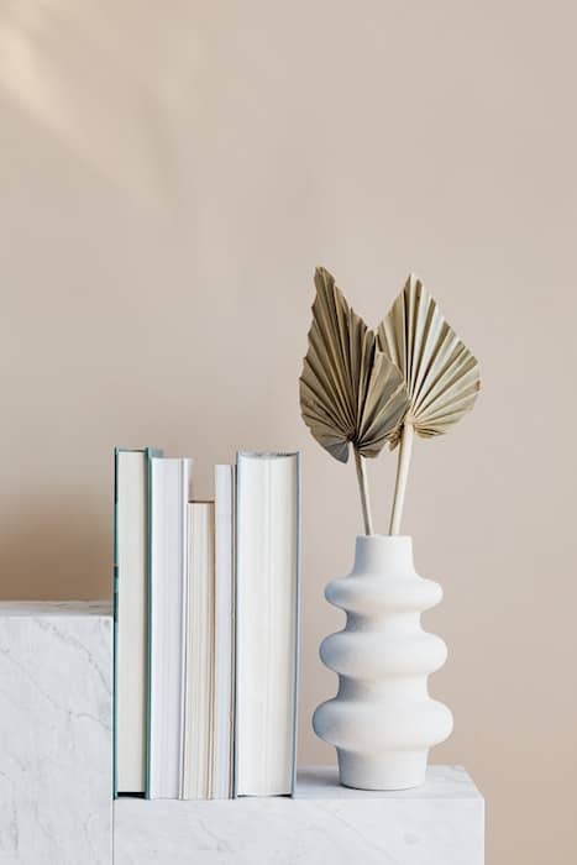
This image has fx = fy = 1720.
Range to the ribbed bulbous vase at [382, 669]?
1.19 m.
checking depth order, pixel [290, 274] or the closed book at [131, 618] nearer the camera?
The closed book at [131, 618].
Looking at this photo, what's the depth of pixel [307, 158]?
1.41 m.
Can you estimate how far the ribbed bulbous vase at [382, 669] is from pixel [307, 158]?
0.45 m.
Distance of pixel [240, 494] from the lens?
1.19 m.
